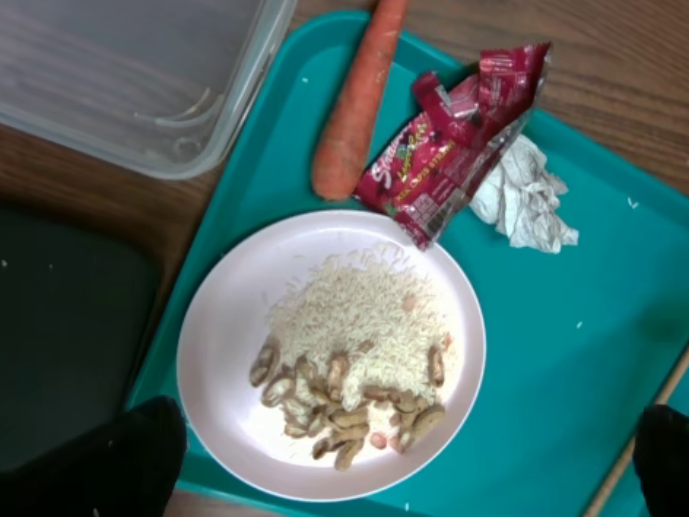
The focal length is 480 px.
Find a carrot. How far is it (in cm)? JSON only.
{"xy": [343, 146], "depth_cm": 26.0}
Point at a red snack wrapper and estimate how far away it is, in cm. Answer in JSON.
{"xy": [418, 186], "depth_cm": 28.5}
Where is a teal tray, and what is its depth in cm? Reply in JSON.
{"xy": [596, 307], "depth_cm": 35.1}
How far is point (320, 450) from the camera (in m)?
0.309
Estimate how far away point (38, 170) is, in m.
0.253
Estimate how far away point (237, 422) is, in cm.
29.0
